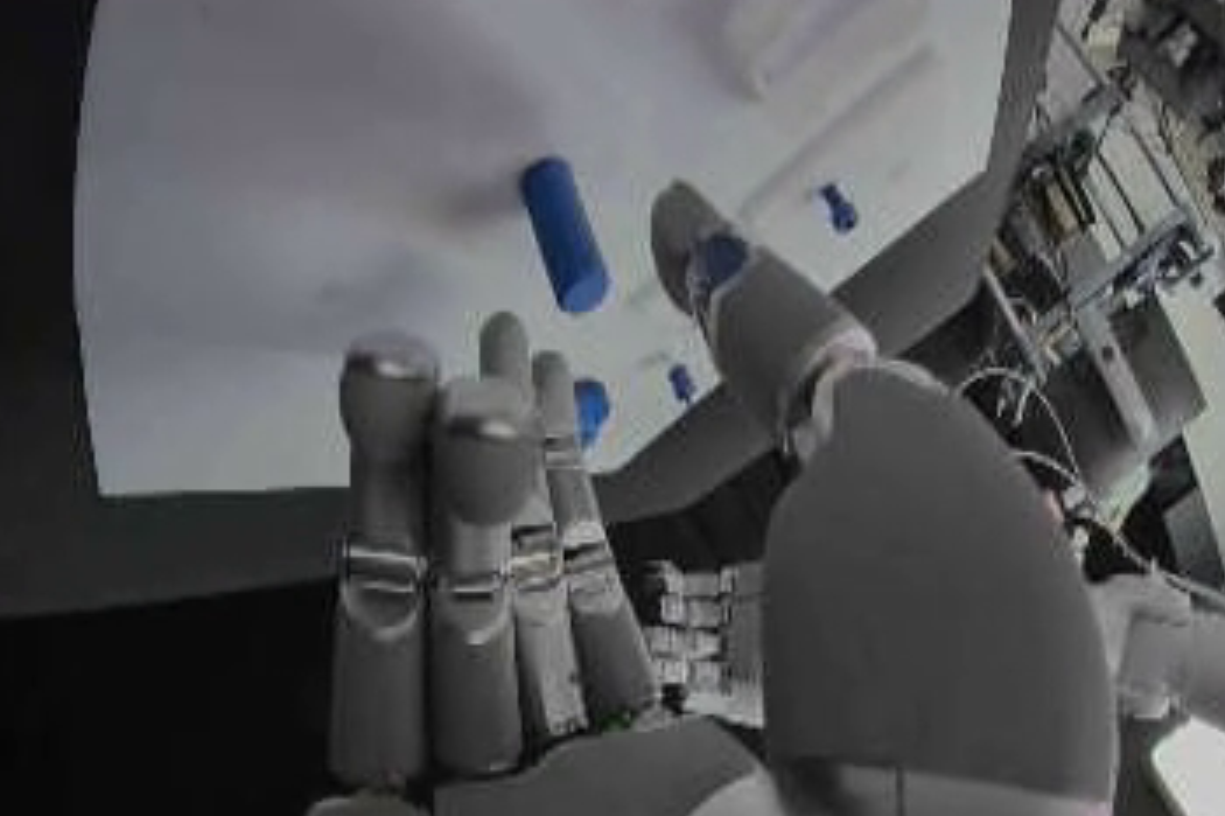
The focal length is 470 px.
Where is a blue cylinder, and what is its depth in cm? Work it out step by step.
Location: (572, 257)
Edges: (540, 161), (590, 311)
Span in pixels = √((590 - 540)² + (311 - 161)²) = 158 px
Real span ≈ 4.4 cm
Distance from the camera = focal length × real span / span in pixels = 470 × 4.4 / 158 = 13.1 cm
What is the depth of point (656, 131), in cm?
15.3
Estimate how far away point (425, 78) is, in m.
0.098
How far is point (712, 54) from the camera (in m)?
0.134
